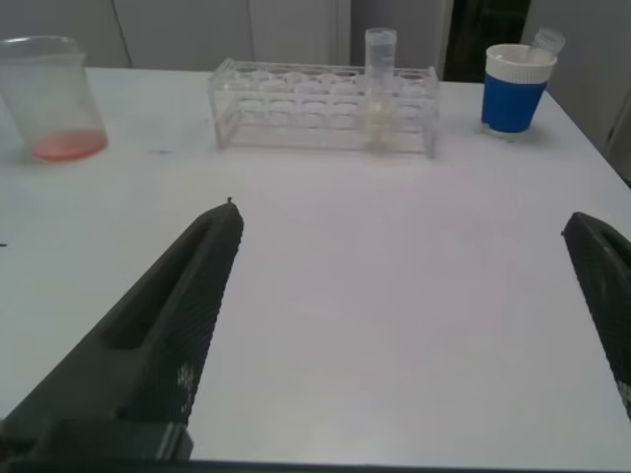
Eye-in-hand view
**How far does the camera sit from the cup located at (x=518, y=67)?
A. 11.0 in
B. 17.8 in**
B. 17.8 in

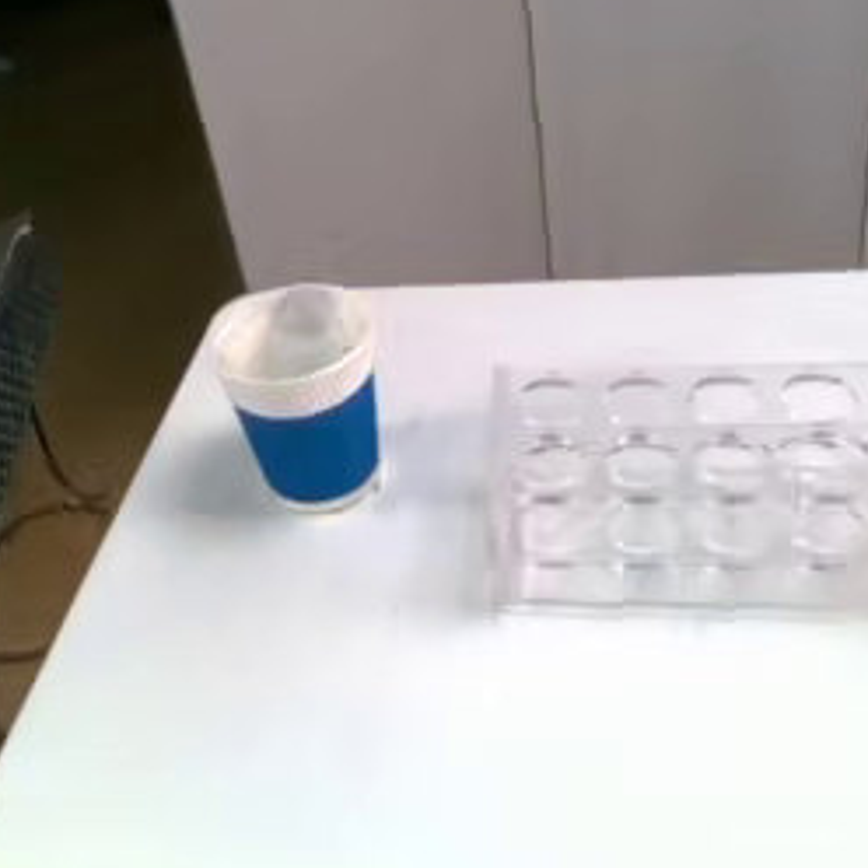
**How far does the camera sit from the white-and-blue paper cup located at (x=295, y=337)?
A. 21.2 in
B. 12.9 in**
A. 21.2 in

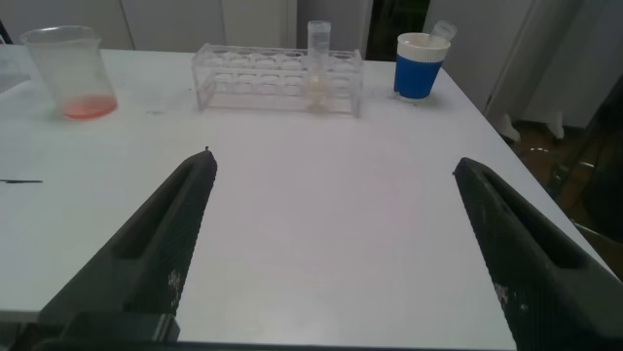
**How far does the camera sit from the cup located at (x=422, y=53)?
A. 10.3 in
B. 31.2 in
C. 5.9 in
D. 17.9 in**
D. 17.9 in

